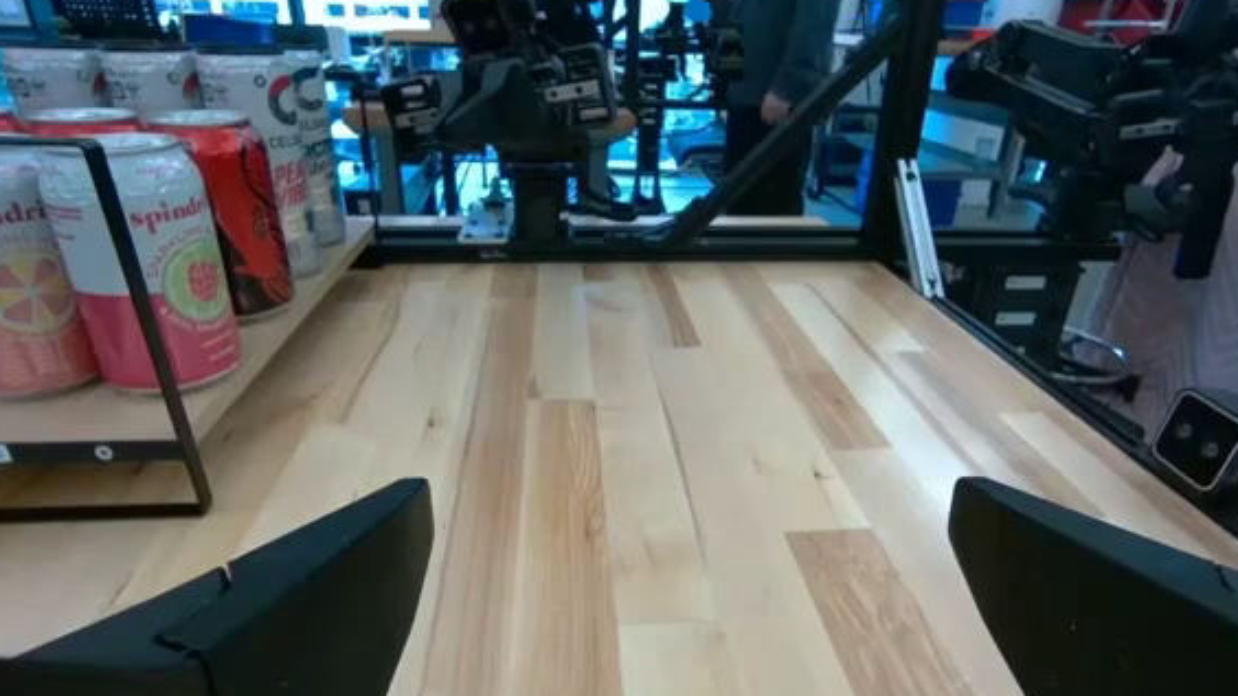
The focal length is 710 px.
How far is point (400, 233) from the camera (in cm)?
73.6
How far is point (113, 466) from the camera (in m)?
0.37
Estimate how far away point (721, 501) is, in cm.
37.3
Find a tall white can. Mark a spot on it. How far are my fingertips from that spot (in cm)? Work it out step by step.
Where the fingertips would meet: pixel (693, 508), depth: about 11.0 cm
Tall white can: pixel (306, 60), depth: about 47.6 cm
Forward = object depth - fingertip depth = 47.6 - 11.0 = 36.6 cm
Right of the fingertips: about -22.7 cm
Down from the fingertips: about -23.7 cm
Distance = sqrt(forward^2 + right^2 + down^2) = sqrt(36.6^2 + (-22.7)^2 + (-23.7)^2) = 49.2 cm
